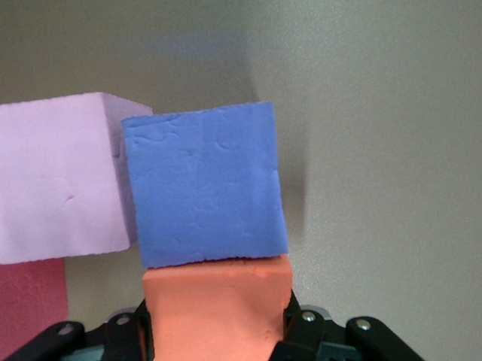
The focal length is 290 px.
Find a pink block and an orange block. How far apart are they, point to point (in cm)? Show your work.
Pink block: pixel (65, 199), depth ≈ 11.5 cm
Orange block: pixel (216, 310), depth ≈ 11.9 cm
Difference in the image plane ≈ 7.5 cm
Depth difference = 11.9 − 11.5 = 0.4 cm
Straight-line distance = √(difference in the image plane² + depth difference²) = √(7.5² + 0.4²) = 7.5 cm
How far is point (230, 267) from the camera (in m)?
0.12
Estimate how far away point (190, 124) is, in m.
0.11
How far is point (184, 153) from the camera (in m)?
0.11
